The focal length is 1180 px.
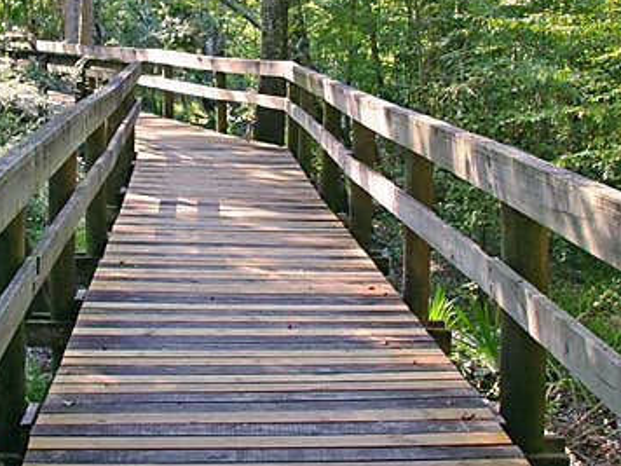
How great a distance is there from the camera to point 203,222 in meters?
8.45

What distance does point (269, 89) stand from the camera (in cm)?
1359

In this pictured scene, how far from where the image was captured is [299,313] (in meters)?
6.03

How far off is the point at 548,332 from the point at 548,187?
43 cm

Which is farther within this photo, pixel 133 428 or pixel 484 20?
pixel 484 20

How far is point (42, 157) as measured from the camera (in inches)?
179

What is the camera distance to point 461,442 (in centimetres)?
421

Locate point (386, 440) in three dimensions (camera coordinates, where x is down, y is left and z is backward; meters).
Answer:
(0.73, -0.26, -4.22)

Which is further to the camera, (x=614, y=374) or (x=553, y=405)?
(x=553, y=405)

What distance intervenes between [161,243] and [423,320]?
2410mm

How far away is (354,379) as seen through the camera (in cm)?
490

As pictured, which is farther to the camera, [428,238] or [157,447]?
[428,238]

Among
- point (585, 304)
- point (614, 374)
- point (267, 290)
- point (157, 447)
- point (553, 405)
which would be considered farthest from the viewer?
point (585, 304)

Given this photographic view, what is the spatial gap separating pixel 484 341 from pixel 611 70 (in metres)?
2.92

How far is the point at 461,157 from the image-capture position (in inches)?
180

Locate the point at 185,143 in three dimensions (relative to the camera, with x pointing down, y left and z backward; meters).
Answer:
(-1.03, 1.45, -13.59)

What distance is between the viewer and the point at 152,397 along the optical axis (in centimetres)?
462

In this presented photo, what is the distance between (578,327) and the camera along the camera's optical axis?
3.37 m

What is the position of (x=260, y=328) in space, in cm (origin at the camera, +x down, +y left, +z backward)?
(46, 24, -571)

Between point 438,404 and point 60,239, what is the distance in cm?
175

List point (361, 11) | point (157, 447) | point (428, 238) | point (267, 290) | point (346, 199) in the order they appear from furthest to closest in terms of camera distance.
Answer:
point (361, 11) → point (346, 199) → point (267, 290) → point (428, 238) → point (157, 447)

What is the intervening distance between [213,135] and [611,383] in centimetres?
1192

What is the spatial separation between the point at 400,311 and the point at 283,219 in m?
2.77
